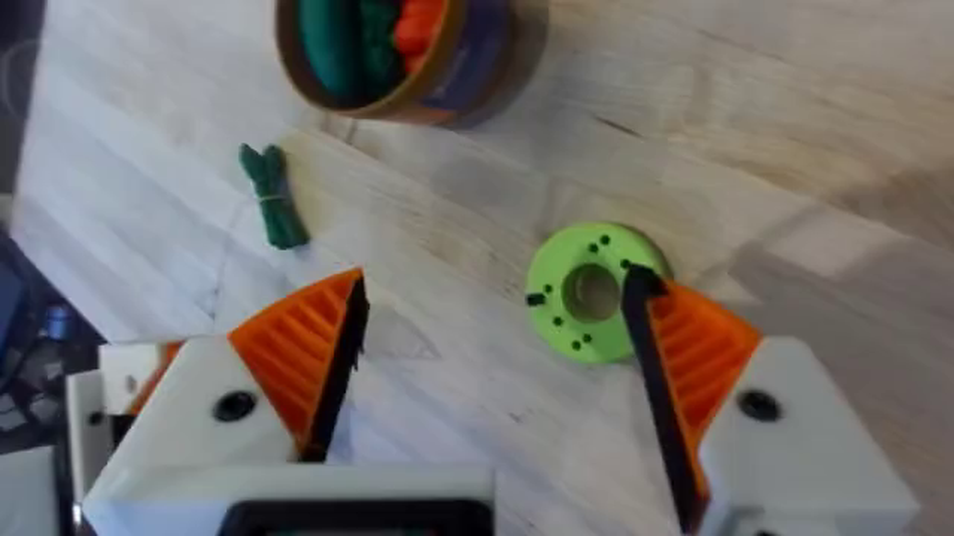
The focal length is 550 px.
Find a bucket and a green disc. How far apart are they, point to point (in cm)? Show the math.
Bucket: pixel (449, 87), depth ≈ 33.2 cm
Green disc: pixel (585, 258), depth ≈ 33.6 cm
Offset in the image plane ≈ 13.3 cm
Depth offset = 33.6 − 33.2 = 0.4 cm
Straight-line distance = √(offset in the image plane² + depth offset²) = √(13.3² + 0.4²) = 13.3 cm
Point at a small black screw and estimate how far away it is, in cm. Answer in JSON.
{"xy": [760, 407], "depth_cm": 15.8}
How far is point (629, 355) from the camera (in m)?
0.34
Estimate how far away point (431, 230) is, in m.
0.42
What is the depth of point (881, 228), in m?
0.28
